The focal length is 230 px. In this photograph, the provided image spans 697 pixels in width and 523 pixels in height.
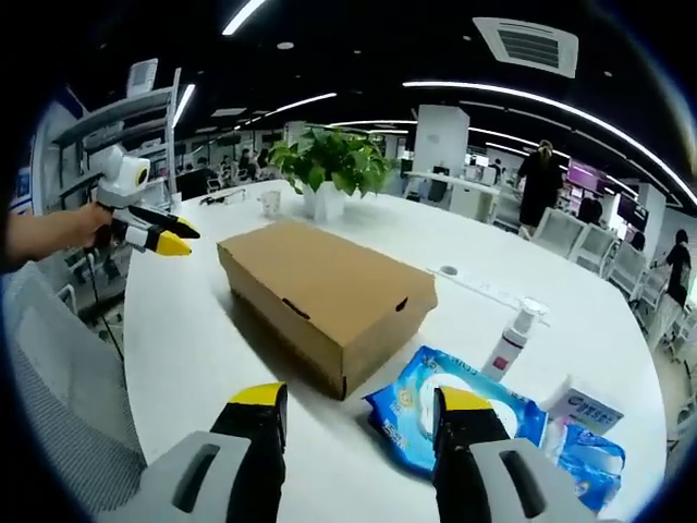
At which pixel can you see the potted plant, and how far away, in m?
(330, 169), 0.596 m

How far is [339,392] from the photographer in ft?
0.696

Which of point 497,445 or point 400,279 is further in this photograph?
point 400,279

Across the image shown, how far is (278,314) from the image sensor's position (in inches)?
8.83

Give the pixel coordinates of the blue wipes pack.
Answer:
(405,411)

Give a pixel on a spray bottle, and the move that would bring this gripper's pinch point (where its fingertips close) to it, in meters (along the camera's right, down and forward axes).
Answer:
[512, 338], offset (0.137, 0.001, 0.055)

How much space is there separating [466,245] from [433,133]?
5.538 meters

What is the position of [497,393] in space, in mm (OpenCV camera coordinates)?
(140, 116, 183)

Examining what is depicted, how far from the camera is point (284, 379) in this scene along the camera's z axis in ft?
0.754

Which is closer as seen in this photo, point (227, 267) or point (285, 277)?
point (285, 277)

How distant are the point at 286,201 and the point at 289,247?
2.555 feet

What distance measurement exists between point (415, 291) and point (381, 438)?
0.151 m

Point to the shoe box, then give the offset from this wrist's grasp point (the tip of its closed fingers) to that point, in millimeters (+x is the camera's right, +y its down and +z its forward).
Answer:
[327, 292], offset (-41, -43, 88)

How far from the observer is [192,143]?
4.269m

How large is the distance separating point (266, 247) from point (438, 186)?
4.835 m

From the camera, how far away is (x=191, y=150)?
4344mm

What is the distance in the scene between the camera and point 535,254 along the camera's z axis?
638 mm

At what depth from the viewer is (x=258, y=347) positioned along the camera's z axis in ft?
0.872

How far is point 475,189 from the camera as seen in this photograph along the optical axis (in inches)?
101.94

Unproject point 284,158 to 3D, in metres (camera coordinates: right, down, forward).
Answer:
(-0.224, -0.365, 0.598)

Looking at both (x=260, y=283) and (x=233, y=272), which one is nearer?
(x=260, y=283)
